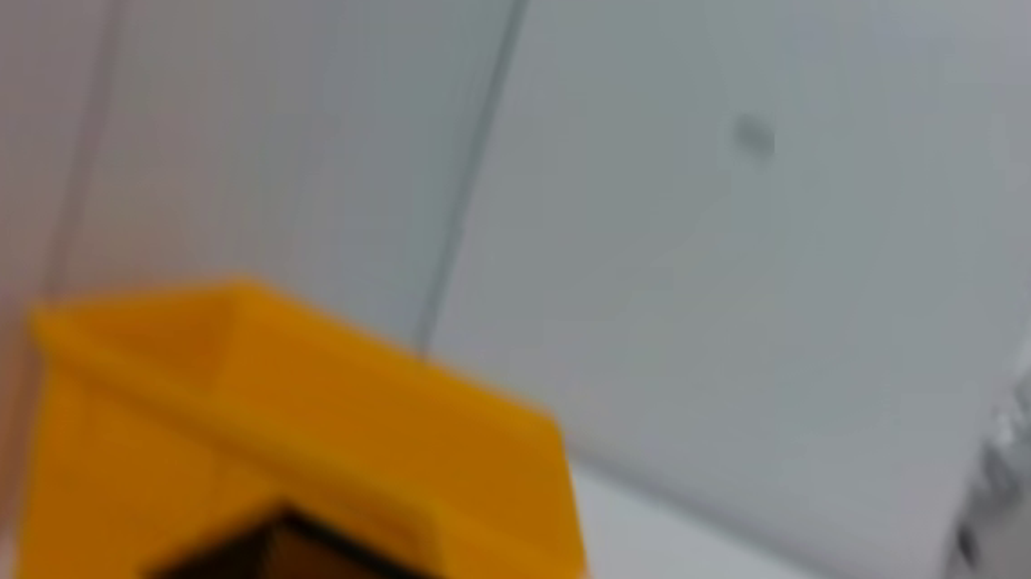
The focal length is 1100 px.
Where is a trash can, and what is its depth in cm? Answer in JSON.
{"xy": [293, 444], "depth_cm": 40.4}
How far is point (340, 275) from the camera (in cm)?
70.6
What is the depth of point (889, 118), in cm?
74.0
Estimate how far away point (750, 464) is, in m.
0.780
